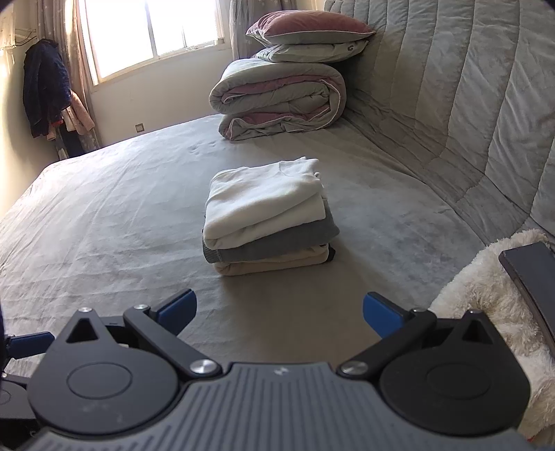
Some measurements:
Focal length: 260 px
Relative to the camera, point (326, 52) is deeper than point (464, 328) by 724 mm.
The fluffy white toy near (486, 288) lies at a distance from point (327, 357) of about 231 mm.
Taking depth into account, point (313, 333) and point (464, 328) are 286 mm apart.
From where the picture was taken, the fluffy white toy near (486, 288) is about 253 mm away.
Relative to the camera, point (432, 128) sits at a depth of 542 mm.
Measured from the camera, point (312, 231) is 366 mm away.
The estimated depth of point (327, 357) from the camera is 296 mm.
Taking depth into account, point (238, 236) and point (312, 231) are 104 mm apart.
